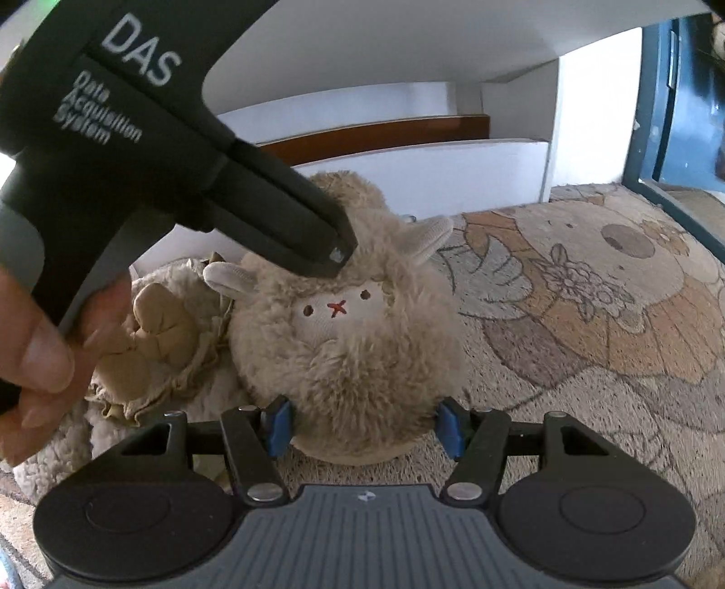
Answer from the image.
depth from camera for the spot at (480, 201)
34.6 cm.
Quick one: the spot at (267, 345) nearer the lens than the spot at (343, 472)?
Yes.
How far into the scene is the spot at (203, 355), counting from the camera?
16.5 cm.
Measure how much further back the spot at (386, 392) is relative to the spot at (232, 430).
3.6 cm.
What is the depth value of the spot at (295, 435)?
11.9 cm.
So how far is the spot at (203, 355) from the spot at (480, 201)?
31.5 cm.
The spot at (343, 472) to the spot at (267, 345), how far?
8.9 cm.
